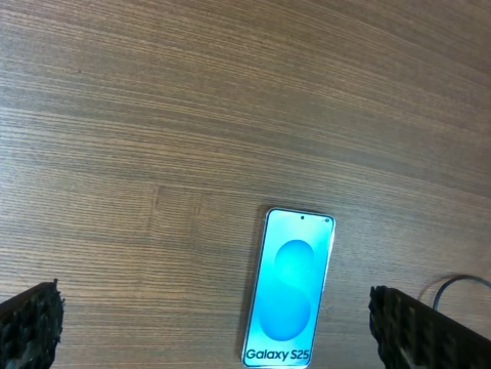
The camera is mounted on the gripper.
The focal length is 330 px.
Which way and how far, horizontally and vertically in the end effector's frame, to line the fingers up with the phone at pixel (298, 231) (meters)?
Right by 0.069 meters, down by 0.098 meters.

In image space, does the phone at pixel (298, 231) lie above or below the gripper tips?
Above.

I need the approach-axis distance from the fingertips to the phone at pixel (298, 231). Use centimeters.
Around 18.3 centimeters.

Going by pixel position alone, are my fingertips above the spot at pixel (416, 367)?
Yes.

